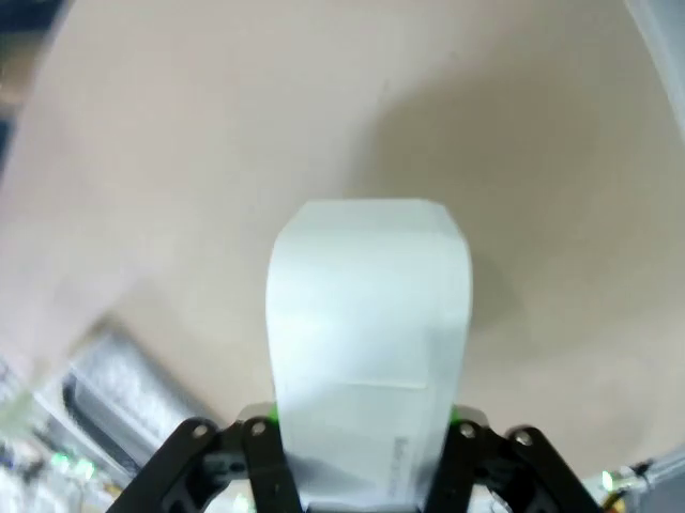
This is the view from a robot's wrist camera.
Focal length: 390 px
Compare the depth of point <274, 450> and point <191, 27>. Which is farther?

Point <191, 27>.

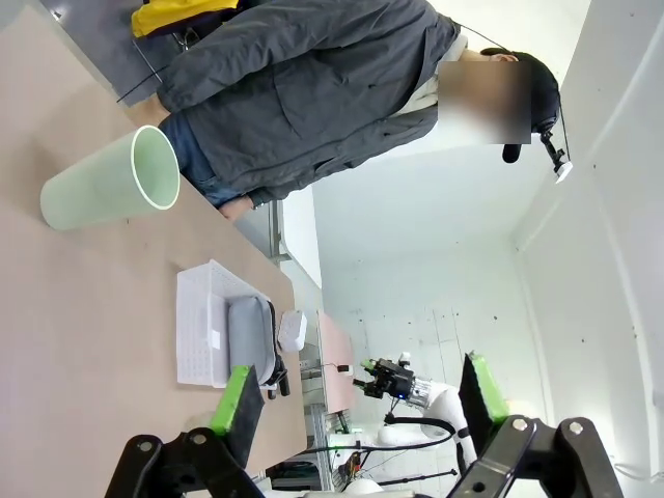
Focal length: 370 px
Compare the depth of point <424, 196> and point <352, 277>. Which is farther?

Point <352, 277>.

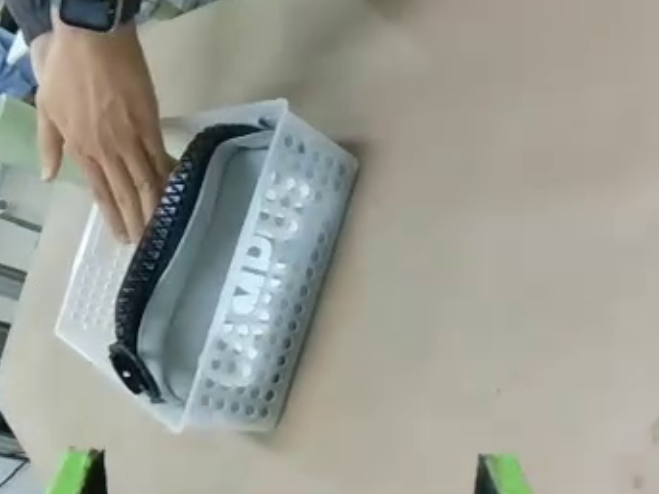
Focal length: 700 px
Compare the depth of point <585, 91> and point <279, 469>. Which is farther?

Point <279, 469>.

